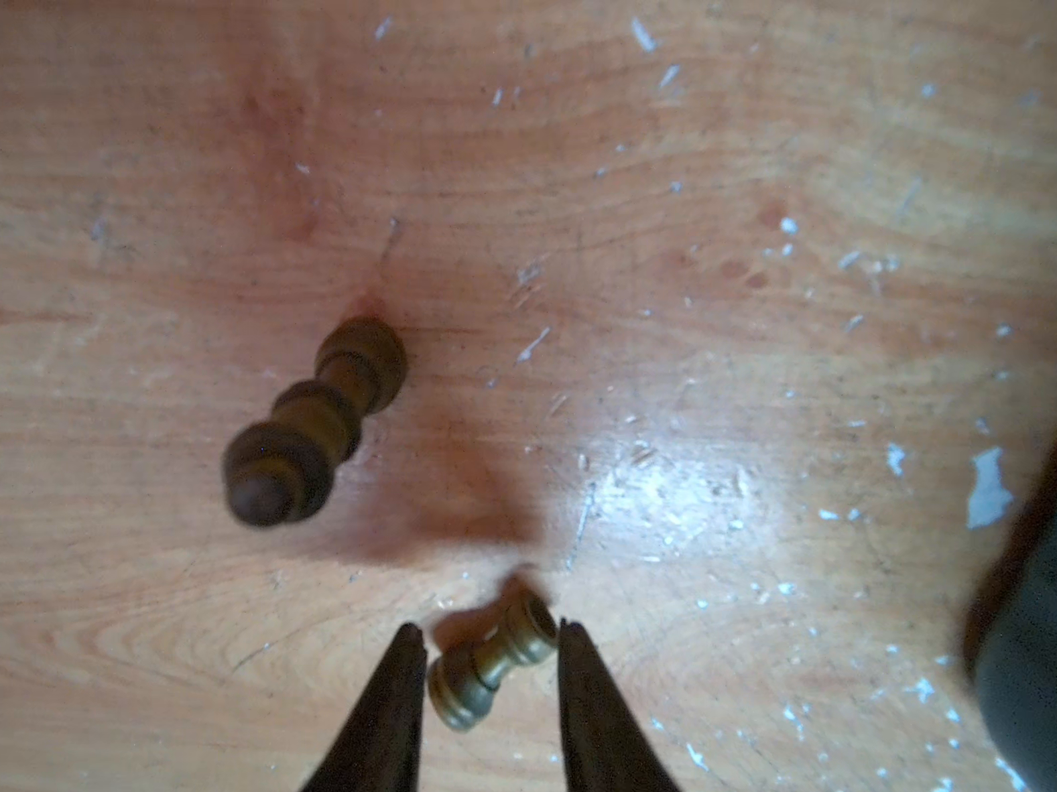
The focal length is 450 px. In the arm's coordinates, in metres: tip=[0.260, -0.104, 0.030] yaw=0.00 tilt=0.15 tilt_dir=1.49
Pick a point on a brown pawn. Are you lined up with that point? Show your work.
Brown pawn: at (464, 679)
Spot straight below the gripper: (482, 583)
Gap right in the picture ≈ -0.005 m
Gap up in the picture ≈ -0.016 m
Picture right, in the arm's axes = (cos(yaw), sin(yaw)) = (cos(0.00), sin(0.00)) = (1.000, 0.000)
Picture up, in the arm's axes = (-sin(yaw), cos(yaw)) = (0.000, 1.000)
Move = gap right · picture right + gap up · picture up = -0.005 · (1.000, 0.000) + (-0.016) · (0.000, 1.000) = (-0.005, -0.016) m
Target = tip + move = (0.260, -0.104) + (-0.005, -0.016) = (0.255, -0.120) m
Length of the move = √((-0.005)² + (-0.016)²) = 0.017 m
Lined up (within 0.02 m)? 0.017 < 0.02, so yes
